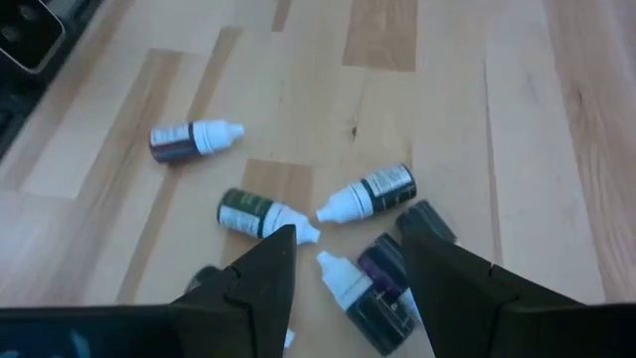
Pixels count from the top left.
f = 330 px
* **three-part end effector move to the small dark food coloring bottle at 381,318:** 14 millimetres to the right, 39 millimetres down, 4 millimetres forward
